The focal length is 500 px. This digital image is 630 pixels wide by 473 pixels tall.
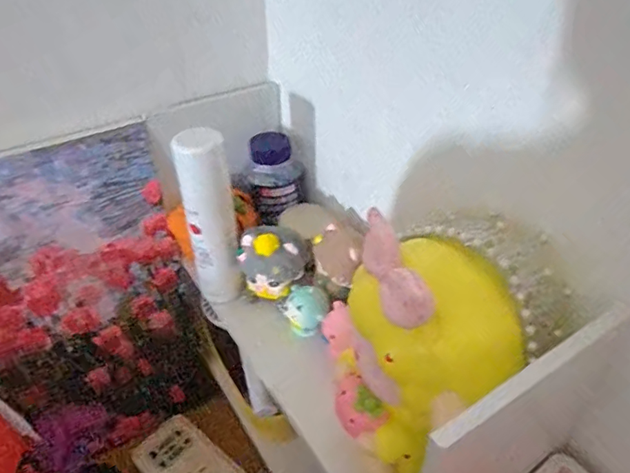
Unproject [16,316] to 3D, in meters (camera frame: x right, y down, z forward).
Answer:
(-0.299, 0.080, 0.503)

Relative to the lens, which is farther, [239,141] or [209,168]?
[239,141]

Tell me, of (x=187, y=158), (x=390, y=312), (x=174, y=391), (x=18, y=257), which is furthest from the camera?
(x=174, y=391)

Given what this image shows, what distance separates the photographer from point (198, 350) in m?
0.66

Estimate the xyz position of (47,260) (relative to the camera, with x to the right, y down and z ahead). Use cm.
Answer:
(-26.4, 2.3, 49.6)

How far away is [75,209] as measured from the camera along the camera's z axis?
19.28 inches

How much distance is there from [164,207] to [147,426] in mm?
300

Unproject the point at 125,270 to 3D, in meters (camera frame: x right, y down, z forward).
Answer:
(-0.207, 0.037, 0.549)

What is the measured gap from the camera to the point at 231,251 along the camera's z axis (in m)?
0.49

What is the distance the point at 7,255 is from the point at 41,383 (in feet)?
0.54

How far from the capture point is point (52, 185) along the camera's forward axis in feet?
1.53

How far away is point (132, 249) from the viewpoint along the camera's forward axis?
0.54m

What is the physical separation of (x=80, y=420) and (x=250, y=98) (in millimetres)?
425

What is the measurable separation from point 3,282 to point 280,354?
0.906 ft

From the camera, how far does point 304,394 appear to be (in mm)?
498

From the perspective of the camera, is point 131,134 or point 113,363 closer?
point 131,134

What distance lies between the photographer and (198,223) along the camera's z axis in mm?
461

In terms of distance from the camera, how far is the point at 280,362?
513 millimetres

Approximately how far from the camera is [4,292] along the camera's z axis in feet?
1.60

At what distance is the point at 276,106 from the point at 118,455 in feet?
1.55

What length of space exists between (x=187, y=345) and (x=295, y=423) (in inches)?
8.41

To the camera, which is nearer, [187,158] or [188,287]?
[187,158]

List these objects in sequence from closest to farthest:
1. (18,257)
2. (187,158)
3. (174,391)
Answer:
1. (187,158)
2. (18,257)
3. (174,391)
